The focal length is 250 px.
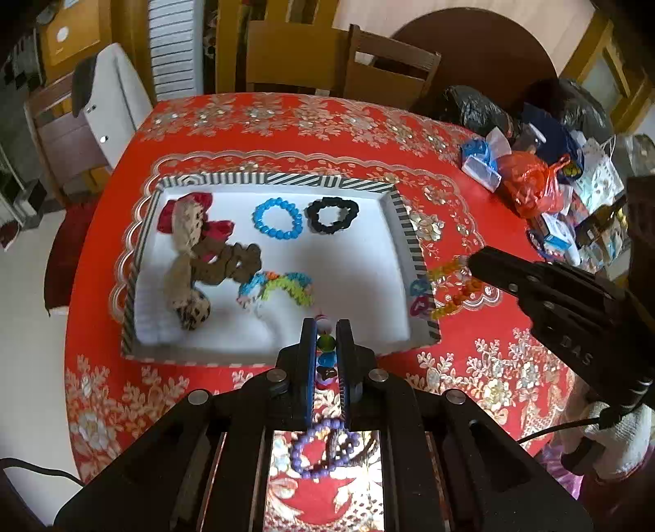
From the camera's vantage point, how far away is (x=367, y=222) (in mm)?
340

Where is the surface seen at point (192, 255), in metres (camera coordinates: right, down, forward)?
(-0.135, -0.012, 0.232)

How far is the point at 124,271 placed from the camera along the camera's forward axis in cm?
23.6

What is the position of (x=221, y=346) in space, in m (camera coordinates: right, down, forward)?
(-0.104, 0.079, 0.230)

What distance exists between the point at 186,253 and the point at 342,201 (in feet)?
0.69

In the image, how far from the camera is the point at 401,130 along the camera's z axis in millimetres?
505

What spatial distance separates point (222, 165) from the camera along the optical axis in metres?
0.34

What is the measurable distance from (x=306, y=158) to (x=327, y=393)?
341mm

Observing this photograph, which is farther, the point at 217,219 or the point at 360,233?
the point at 360,233

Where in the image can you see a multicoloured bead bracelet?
[326,355]

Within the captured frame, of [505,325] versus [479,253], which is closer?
[479,253]

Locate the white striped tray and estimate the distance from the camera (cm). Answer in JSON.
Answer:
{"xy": [392, 254], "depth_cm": 32.6}

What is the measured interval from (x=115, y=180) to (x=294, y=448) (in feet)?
1.50

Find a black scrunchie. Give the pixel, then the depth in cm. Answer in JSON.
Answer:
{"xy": [331, 214], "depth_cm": 33.2}

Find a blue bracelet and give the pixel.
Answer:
(277, 219)

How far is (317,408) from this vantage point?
224 millimetres

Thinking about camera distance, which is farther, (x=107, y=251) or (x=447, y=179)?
(x=447, y=179)

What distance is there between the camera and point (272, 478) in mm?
180

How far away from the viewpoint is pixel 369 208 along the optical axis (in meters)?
0.35

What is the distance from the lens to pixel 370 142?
0.45 m

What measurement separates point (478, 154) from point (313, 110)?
382 millimetres

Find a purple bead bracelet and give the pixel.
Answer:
(323, 447)
